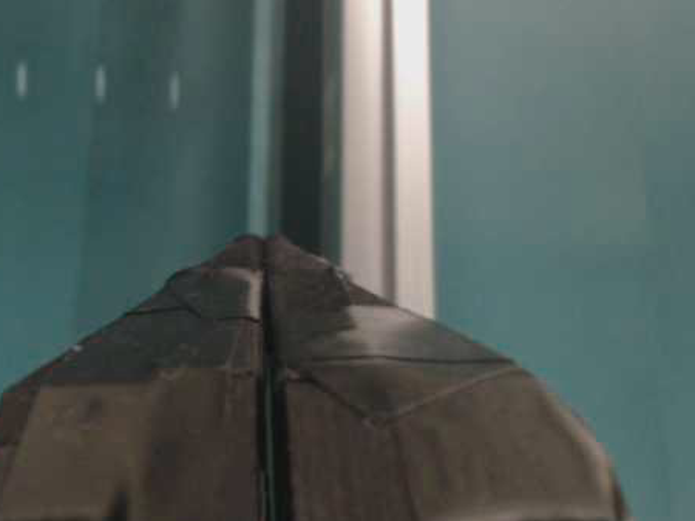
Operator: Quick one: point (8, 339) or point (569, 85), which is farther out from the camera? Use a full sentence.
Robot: When point (569, 85) and point (8, 339) are compared by camera distance, the farther is point (569, 85).
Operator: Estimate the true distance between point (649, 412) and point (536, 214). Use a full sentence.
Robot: The vector from point (649, 412) to point (536, 214) has a length of 8.6 cm.
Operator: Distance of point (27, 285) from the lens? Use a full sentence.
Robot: Point (27, 285) appears at a camera distance of 35.7 cm.
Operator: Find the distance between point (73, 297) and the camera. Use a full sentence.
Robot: From where the picture was taken, point (73, 297) is about 35.9 cm away.
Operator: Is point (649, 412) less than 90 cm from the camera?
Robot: yes
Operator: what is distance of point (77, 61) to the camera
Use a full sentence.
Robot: The image puts point (77, 61) at a depth of 38.4 cm.
